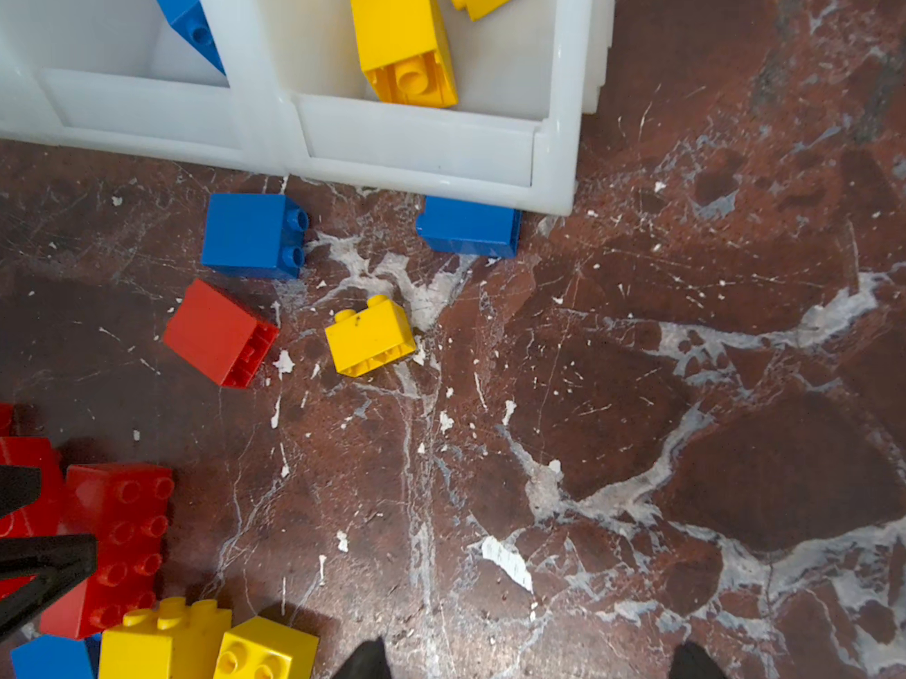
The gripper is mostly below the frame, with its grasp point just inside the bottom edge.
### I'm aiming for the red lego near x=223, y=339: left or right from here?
Going by the photo, left.

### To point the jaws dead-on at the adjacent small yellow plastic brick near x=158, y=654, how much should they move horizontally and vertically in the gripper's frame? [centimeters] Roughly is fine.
Move 14 centimeters to the left and 8 centimeters down.

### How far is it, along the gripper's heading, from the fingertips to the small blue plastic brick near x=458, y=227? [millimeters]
141 millimeters ahead.

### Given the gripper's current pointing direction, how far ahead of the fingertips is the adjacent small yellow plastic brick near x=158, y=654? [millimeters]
61 millimeters ahead.

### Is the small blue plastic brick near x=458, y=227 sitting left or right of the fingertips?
Left, judging by the image.

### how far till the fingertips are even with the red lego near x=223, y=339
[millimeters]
About 135 millimeters along the axis.

